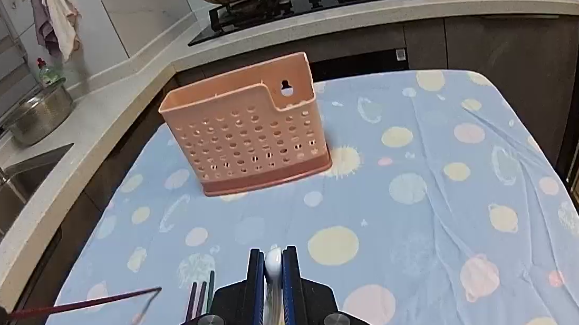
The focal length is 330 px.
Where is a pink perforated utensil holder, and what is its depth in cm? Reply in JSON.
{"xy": [247, 127], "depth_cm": 38.0}
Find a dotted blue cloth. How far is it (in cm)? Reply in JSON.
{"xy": [440, 225], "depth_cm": 31.1}
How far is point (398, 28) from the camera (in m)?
0.760
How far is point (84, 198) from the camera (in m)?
0.577
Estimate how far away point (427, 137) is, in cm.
41.6
